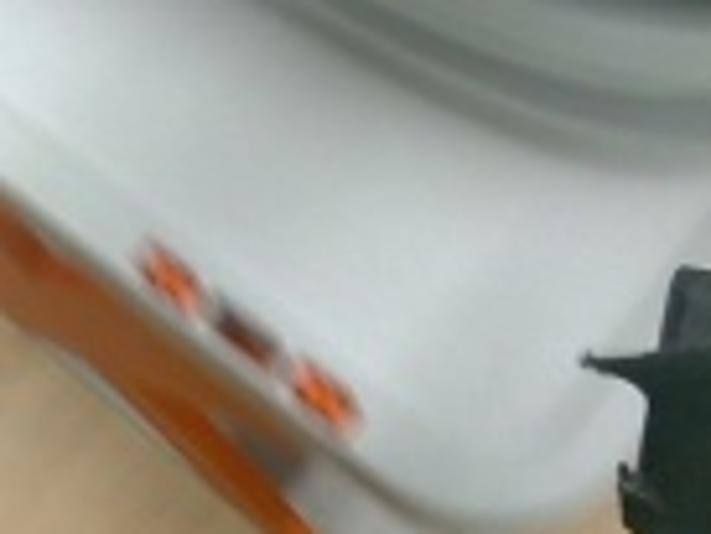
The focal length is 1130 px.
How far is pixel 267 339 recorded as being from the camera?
0.149 m

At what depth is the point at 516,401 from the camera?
149 mm

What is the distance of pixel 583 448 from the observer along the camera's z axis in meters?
0.147

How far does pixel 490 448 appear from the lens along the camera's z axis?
14.6cm

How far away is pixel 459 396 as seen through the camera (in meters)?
0.149

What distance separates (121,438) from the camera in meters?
0.319

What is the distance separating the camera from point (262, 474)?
0.308m

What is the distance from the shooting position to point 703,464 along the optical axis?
0.101m

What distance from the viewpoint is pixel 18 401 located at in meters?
0.323
